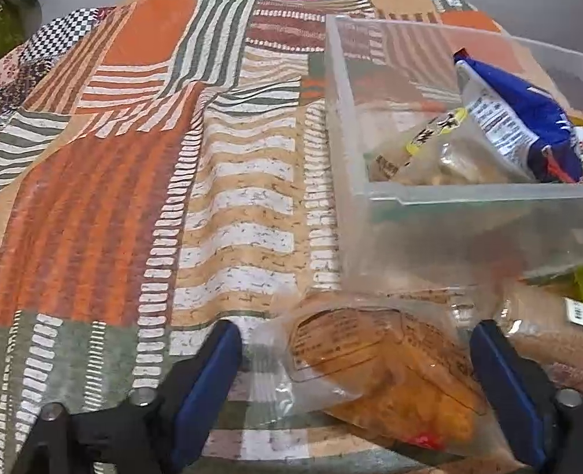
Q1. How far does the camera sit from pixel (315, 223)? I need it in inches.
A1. 7.3 in.

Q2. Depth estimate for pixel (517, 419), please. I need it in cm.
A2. 6.5 cm from the camera.

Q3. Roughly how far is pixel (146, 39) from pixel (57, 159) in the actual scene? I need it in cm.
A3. Just about 27.3 cm.

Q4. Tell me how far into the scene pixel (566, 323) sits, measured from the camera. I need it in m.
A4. 0.102 m.

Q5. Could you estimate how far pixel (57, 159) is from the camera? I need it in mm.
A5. 267 mm or so.

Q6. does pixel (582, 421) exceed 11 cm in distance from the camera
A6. No

